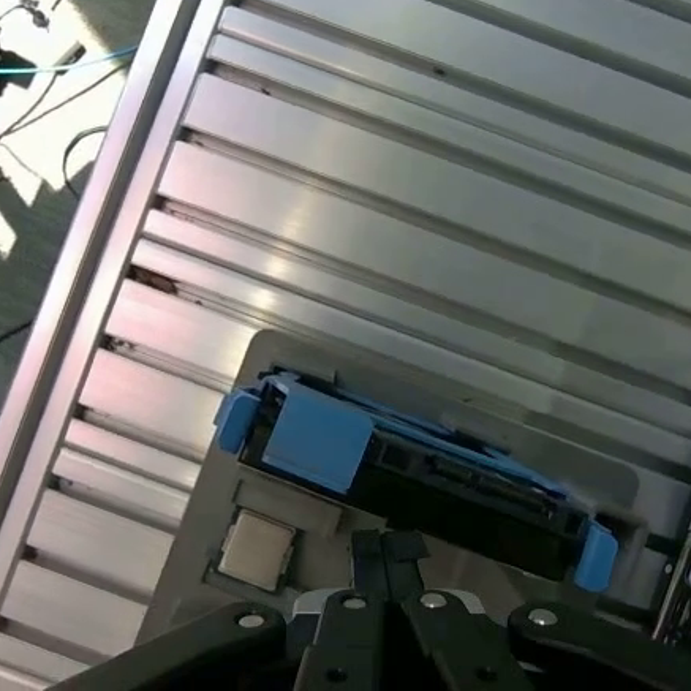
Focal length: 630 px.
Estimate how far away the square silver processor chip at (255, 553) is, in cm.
30.1
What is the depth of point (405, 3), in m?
0.343
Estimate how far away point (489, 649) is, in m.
0.098
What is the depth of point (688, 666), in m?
0.097
